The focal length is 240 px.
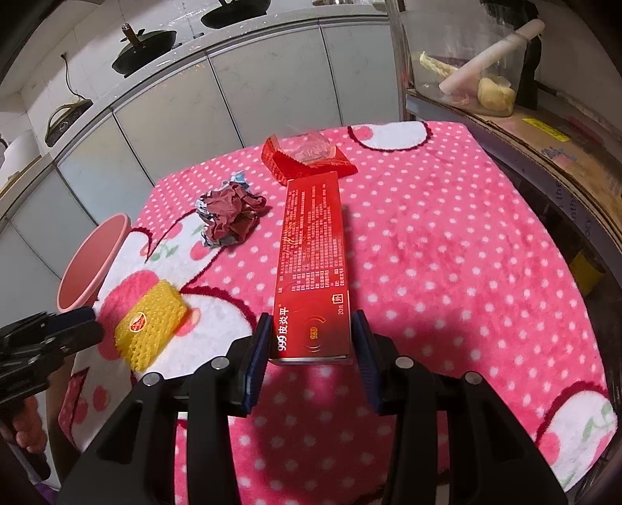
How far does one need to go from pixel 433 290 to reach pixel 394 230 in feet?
0.206

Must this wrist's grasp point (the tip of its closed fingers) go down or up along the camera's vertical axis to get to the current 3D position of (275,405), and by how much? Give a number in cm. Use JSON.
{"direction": "down", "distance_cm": 5.2}

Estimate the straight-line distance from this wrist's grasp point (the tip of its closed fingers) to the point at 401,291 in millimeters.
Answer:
65

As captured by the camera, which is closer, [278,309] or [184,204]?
[278,309]

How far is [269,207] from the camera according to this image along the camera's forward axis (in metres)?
0.242

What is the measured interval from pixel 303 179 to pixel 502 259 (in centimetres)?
17.1

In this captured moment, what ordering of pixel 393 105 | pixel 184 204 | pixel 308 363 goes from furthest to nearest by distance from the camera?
1. pixel 393 105
2. pixel 184 204
3. pixel 308 363

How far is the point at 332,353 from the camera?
101mm

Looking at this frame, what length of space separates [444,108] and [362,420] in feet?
1.393

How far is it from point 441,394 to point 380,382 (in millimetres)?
23

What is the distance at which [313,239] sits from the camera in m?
0.141

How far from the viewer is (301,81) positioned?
0.683 meters

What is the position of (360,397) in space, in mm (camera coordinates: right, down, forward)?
(27, 79, 116)

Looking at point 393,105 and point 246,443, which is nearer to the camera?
point 246,443

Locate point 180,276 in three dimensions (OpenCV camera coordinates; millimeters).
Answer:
(-128, 20, 208)

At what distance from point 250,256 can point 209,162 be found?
230mm

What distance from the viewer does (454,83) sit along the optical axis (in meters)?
0.271

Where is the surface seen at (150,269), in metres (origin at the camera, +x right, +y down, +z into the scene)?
(-0.182, 0.015, 0.226)

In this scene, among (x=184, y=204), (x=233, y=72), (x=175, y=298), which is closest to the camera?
(x=175, y=298)

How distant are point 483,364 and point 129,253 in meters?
0.384

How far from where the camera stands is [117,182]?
27.25 inches

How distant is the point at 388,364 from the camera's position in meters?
0.079

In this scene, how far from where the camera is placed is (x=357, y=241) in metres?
0.190

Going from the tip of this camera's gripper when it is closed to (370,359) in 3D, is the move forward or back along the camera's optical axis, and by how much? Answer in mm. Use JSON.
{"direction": "back", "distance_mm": 46}

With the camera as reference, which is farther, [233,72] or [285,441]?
[233,72]

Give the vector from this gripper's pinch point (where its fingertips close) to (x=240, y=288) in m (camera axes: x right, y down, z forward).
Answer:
(-0.058, -0.011, 0.056)

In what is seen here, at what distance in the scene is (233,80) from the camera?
2.017 ft
